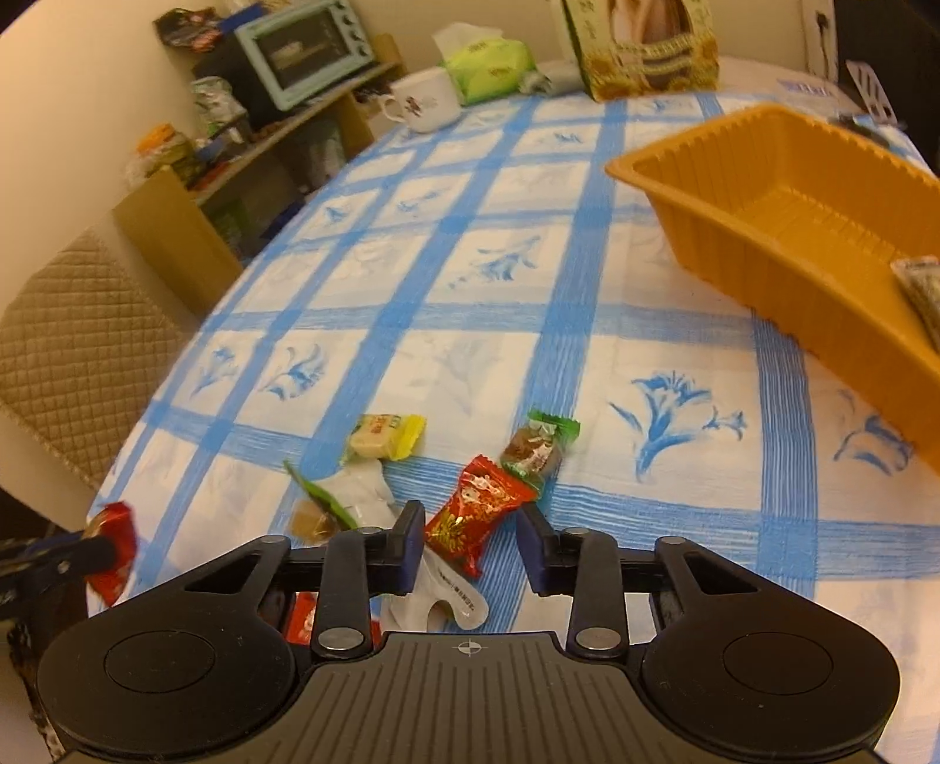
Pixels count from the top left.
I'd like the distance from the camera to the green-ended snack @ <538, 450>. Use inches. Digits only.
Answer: 7.3
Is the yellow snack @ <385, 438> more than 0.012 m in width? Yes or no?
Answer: Yes
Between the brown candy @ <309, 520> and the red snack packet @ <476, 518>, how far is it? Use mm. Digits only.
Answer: 91
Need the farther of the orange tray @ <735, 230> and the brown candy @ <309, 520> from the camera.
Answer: brown candy
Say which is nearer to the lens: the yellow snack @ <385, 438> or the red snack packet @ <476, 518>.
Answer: red snack packet
